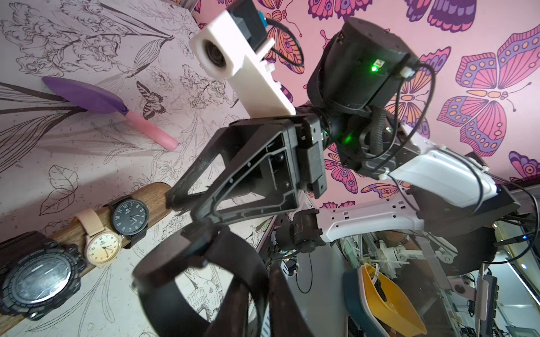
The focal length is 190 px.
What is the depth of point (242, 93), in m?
0.162
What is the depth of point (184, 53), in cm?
57.5
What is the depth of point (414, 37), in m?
0.494
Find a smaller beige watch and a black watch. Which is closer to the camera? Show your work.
Smaller beige watch: pixel (104, 241), depth ≈ 20.5 cm
Black watch: pixel (42, 267), depth ≈ 16.2 cm
Depths: 16.2 < 20.5
Answer: black watch
